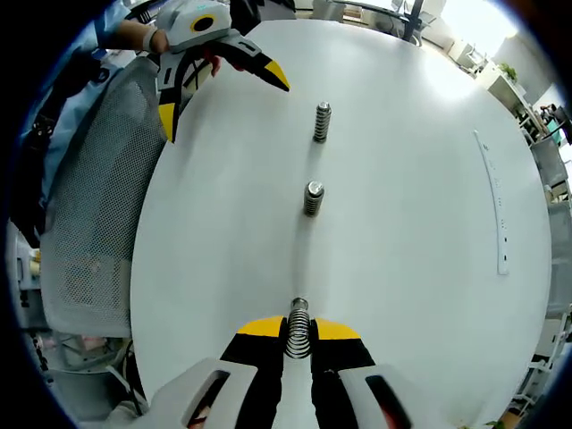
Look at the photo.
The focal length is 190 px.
1. is the spring at pixel (297, 334) further away than 5.5 cm from cam
(yes/no)
yes
2. Is the surface at (202, 106) out past 40 cm from the camera? (yes/no)
no
3. Kindly provide the distance between the surface at (415, 132) and the surface at (425, 256). [centimetres]
approximately 18.5 cm
4. The surface at (286, 268) is how far from the camera in centimetres?
approximately 18.8 cm
